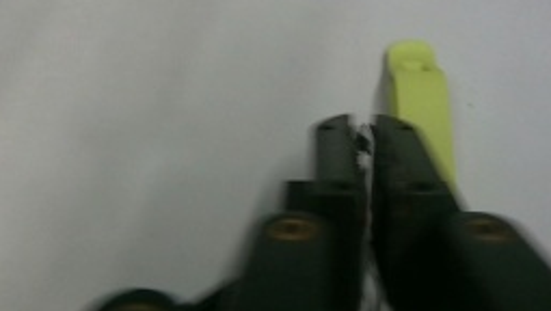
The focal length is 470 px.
Not the pixel distance, the real one: how far is the surface at (394, 48) from the surface at (485, 102)?
0.030 m
How much distance separates the camera from the surface at (186, 137)?
0.130 m
Estimate how far from the lens the surface at (24, 139) is.
0.134 m
In the actual world, the surface at (24, 139) is how far from the surface at (463, 59)?
0.125 m
Estimate depth: the surface at (463, 59).
0.132 m
Please tell me the depth of the surface at (137, 61) as seen from the camera.
0.139 m
Distance of the surface at (485, 102) from the lens?
0.127 m
How far off is the surface at (137, 61) from the surface at (126, 223)?
0.047 m
